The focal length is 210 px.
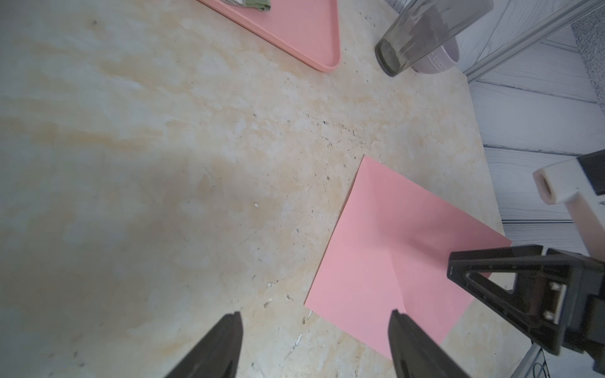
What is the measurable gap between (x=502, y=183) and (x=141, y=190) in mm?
805

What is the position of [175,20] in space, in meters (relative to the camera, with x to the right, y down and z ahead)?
(-0.112, -0.140, 0.177)

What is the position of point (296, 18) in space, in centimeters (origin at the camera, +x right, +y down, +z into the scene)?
(-1.6, -20.4, 25.5)

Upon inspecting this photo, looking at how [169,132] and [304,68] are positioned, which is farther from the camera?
[304,68]

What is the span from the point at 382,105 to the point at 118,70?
32.2cm

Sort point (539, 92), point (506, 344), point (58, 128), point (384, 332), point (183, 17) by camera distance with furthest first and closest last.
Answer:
point (539, 92), point (506, 344), point (384, 332), point (183, 17), point (58, 128)

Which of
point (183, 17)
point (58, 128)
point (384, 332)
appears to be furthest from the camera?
point (384, 332)

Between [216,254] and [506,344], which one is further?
[506,344]

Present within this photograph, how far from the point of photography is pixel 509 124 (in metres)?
0.595

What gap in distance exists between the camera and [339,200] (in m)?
0.244

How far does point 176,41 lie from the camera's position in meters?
0.174

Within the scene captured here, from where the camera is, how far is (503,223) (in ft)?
1.960

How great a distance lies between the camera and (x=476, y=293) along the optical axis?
0.187 m

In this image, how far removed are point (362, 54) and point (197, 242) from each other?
0.349 meters

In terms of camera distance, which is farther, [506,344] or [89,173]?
[506,344]

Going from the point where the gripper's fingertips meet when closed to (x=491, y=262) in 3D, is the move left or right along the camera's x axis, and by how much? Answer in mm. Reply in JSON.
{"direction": "right", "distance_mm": 151}

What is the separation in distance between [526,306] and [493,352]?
34.3cm

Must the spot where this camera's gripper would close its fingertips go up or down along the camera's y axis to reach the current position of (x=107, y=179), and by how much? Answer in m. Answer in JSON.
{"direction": "up", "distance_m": 0.062}

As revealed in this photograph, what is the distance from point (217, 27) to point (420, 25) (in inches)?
10.97

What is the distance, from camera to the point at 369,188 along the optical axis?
0.277 metres

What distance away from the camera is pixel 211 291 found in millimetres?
153

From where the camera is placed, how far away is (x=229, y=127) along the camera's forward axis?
0.186 meters

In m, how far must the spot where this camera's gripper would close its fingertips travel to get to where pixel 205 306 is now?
0.094

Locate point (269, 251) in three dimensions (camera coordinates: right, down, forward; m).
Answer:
(-0.034, 0.043, 0.184)

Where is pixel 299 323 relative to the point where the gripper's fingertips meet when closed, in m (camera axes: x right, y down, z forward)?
(-0.008, 0.052, 0.091)

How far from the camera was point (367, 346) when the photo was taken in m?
0.224
